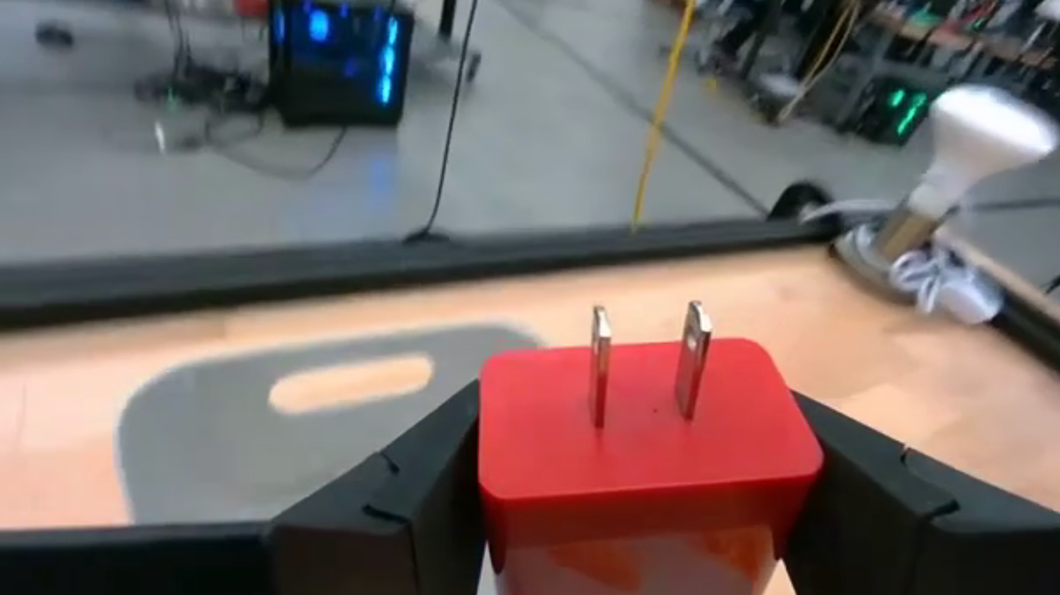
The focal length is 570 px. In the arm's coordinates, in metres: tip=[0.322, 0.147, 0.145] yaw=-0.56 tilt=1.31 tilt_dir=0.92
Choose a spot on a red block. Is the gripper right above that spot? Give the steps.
Red block: at (641, 509)
Spot straight below the gripper: below the picture
Error right in the picture ≈ -0.005 m
Error up in the picture ≈ -0.032 m (measured in the arm's xy plane; from this camera angle, the point appears above the landing spot)
Picture right, in the arm's axes = (cos(yaw), sin(yaw)) = (cos(-0.56), sin(-0.56)) = (0.847, -0.531)
Picture up, in the arm's axes = (-sin(yaw), cos(yaw)) = (0.531, 0.847)
Move = error right × picture right + error up × picture up = -0.005 × (0.847, -0.531) + (-0.032) × (0.531, 0.847) = (-0.021, -0.024) m
Goal = tip + move = (0.322, 0.147) + (-0.021, -0.024) = (0.301, 0.123) m
Distance to move = √((-0.021)² + (-0.024)²) = 0.032 m
Lined up (within 0.02 m)? 0.032 ≥ 0.02, so no
